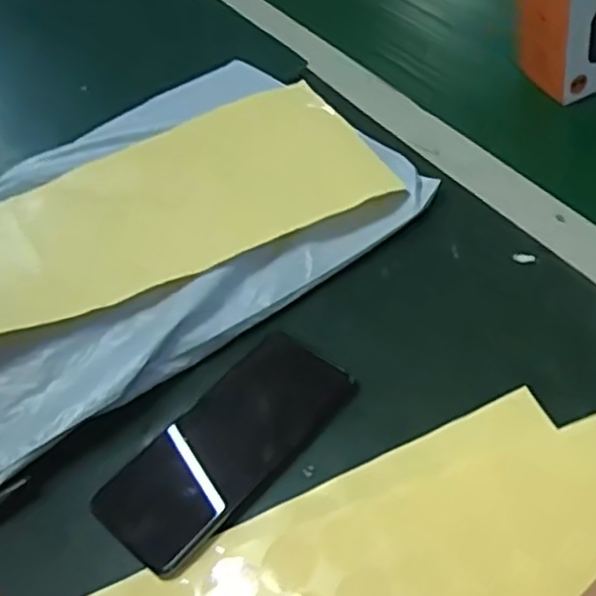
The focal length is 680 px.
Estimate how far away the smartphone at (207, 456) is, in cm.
40.0
